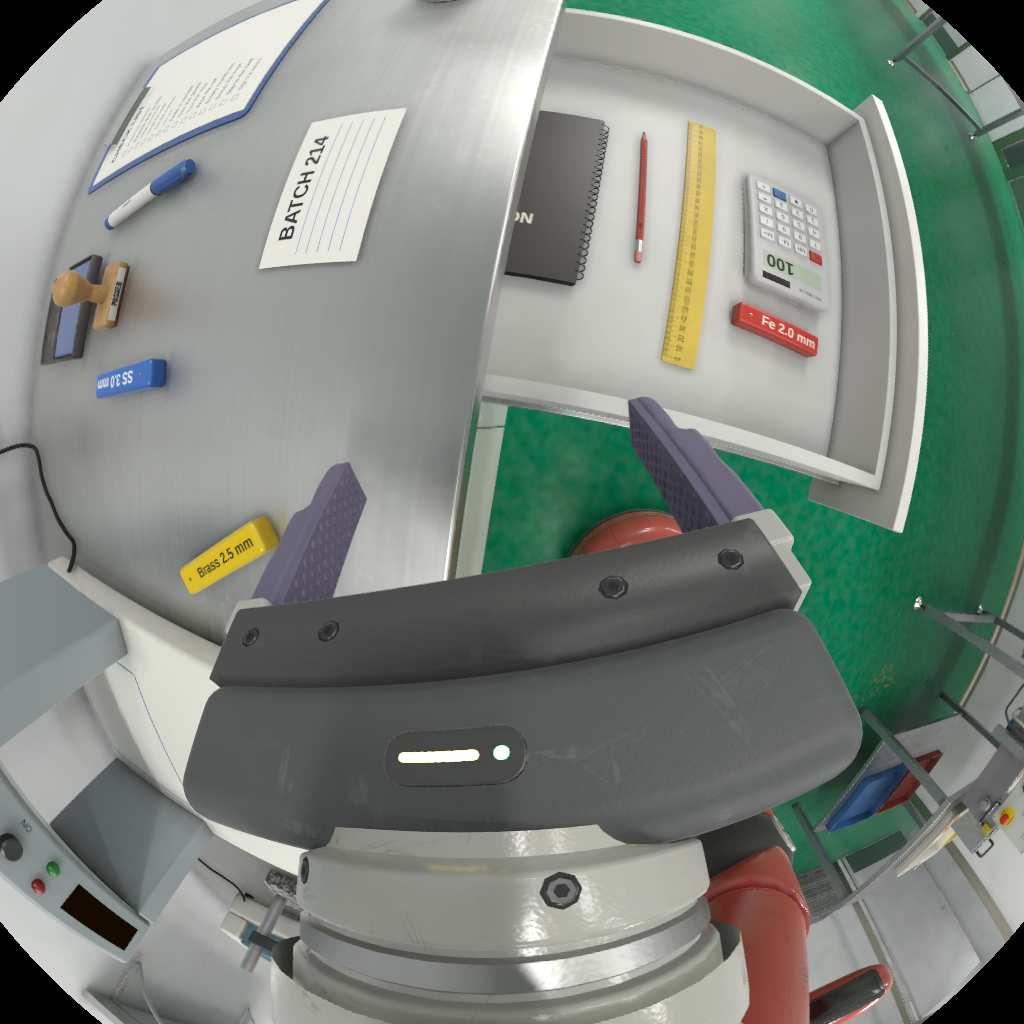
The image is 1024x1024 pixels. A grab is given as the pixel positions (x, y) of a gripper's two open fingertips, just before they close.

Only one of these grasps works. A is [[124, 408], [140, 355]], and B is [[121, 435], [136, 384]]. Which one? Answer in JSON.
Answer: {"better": "A", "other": "finger_hits_object"}

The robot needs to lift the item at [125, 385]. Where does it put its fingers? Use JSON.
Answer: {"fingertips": [[133, 407], [135, 354]]}

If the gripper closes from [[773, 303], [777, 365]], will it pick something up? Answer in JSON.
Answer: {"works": true}

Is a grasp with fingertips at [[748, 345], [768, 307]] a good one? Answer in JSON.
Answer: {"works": true}

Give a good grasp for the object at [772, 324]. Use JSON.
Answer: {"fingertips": [[769, 351], [774, 313]]}

